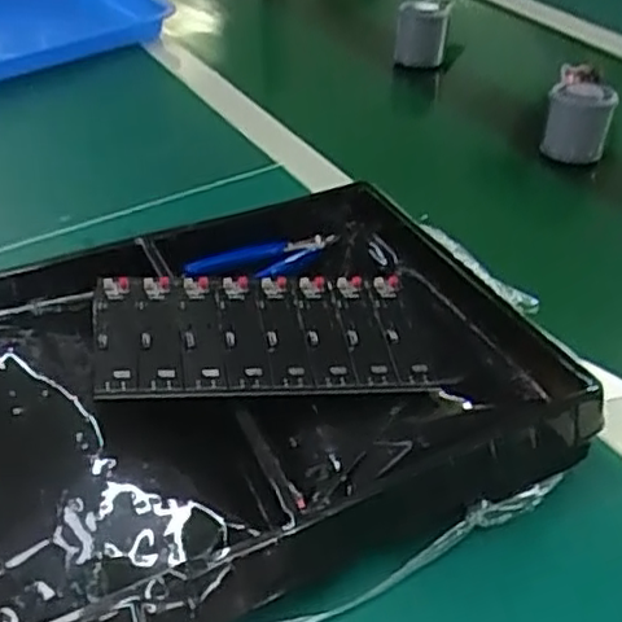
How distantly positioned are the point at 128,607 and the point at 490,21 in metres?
0.90

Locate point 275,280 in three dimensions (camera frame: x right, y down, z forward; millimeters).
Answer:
(-23, -19, 519)

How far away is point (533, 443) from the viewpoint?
0.45m

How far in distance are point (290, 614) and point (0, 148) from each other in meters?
0.57

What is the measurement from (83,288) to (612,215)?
2.828ft

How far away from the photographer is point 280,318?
0.50 metres

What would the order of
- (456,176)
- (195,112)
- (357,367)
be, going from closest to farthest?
(357,367)
(195,112)
(456,176)

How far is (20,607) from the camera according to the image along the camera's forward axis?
378mm

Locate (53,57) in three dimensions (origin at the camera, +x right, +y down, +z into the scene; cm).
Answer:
(-29.7, -29.2, 91.7)

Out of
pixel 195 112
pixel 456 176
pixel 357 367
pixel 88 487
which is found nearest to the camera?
pixel 88 487

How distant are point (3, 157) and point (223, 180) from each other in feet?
0.74

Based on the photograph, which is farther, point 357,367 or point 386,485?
point 357,367

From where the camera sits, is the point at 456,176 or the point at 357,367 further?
the point at 456,176

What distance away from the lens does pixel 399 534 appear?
16.28 inches

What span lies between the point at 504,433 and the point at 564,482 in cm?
5.6

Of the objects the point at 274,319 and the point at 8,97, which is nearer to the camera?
the point at 274,319

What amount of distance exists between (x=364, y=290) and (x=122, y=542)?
229 mm

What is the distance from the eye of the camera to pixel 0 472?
1.446 feet

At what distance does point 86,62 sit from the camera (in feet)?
2.97

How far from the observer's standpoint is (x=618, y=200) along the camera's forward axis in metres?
1.16

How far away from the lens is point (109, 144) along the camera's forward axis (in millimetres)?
778

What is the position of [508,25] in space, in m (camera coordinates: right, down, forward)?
(0.249, -0.361, 1.047)

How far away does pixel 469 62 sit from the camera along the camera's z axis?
3.453 ft
